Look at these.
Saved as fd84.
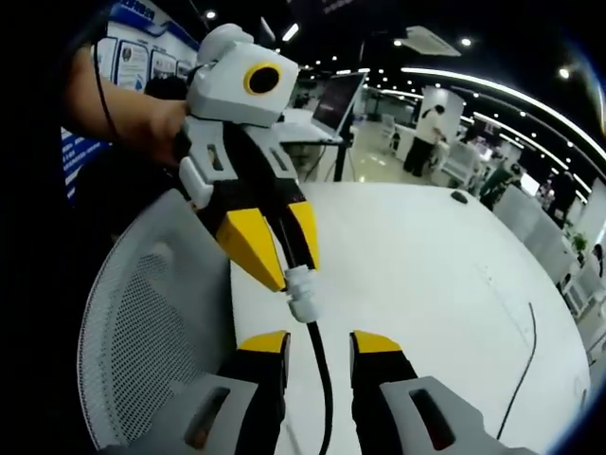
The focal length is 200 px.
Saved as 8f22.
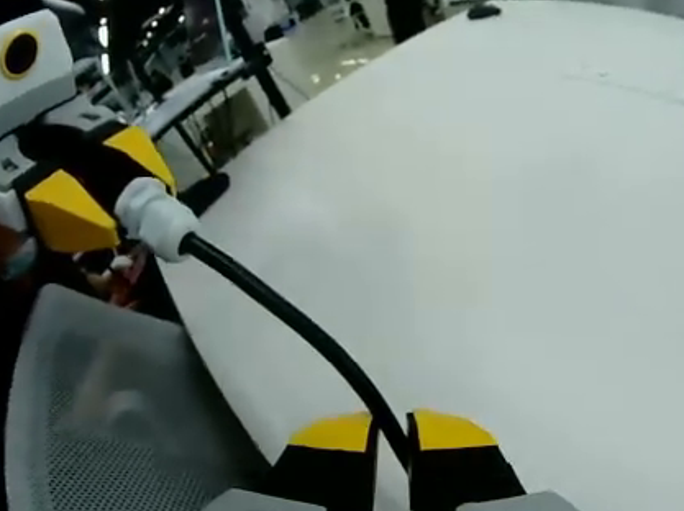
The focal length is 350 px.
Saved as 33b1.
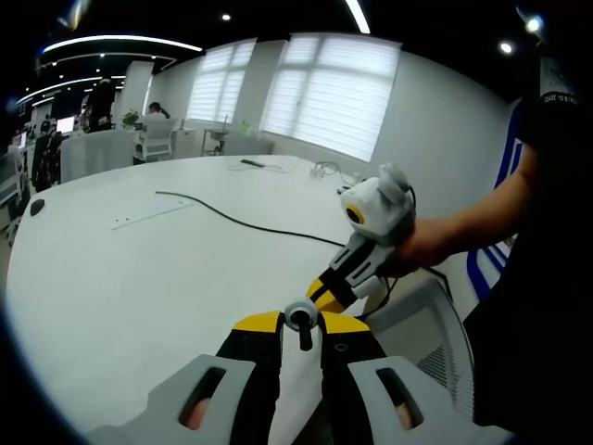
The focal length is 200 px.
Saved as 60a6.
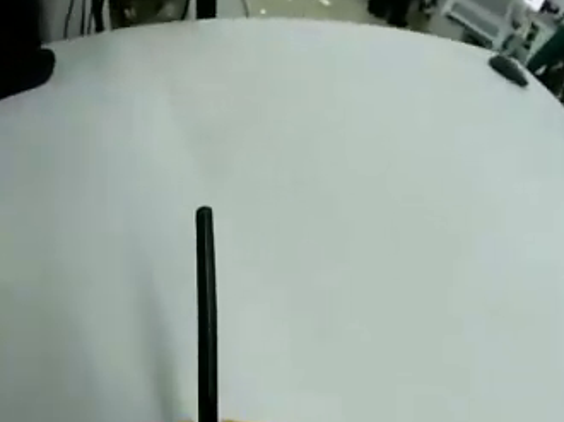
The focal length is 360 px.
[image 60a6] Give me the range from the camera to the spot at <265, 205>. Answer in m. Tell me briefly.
The spot at <265, 205> sits about 0.226 metres away.
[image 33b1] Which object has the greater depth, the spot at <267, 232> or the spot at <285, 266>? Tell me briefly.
That's the spot at <267, 232>.
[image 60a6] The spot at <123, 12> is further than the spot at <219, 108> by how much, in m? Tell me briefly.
Roughly 1.626 metres farther from the camera.
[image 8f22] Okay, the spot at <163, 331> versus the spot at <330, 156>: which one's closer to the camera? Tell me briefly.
I'd say the spot at <163, 331>.
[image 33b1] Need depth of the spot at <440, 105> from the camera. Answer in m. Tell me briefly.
Its depth is about 1.617 metres.
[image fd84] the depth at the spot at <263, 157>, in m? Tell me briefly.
That's 0.137 metres.
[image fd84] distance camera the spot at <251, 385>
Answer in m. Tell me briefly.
That's 0.053 metres.
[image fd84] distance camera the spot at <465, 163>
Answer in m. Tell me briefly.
Looks like 2.109 metres.
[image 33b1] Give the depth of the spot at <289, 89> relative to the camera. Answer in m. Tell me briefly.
Close to 2.525 metres.
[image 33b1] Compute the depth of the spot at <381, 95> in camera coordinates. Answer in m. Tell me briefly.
Approximately 1.992 metres.
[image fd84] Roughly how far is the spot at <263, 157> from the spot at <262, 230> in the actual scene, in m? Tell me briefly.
Roughly 0.064 metres.
